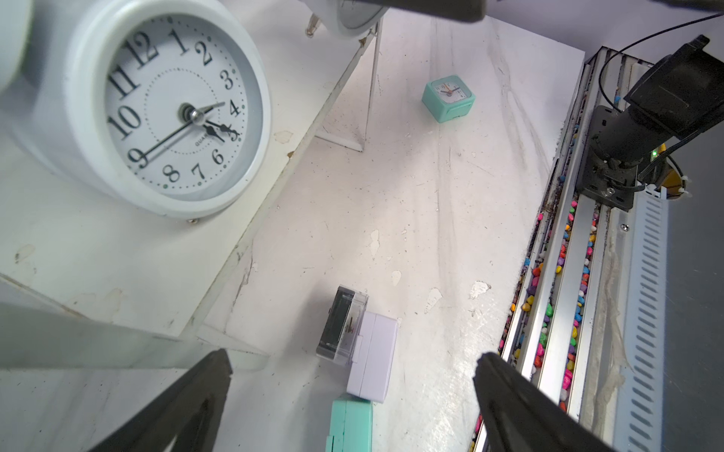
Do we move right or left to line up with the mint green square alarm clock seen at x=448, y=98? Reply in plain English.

Looks like right.

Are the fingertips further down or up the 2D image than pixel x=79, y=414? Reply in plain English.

In the 2D image, the fingertips appear further up.

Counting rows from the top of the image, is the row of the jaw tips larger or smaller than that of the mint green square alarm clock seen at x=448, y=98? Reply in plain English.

The row number is larger for the jaw tips.

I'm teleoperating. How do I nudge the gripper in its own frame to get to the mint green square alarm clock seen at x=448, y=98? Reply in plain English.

Move the gripper 0.147 m to the right, 0.072 m up and 0.383 m forward.

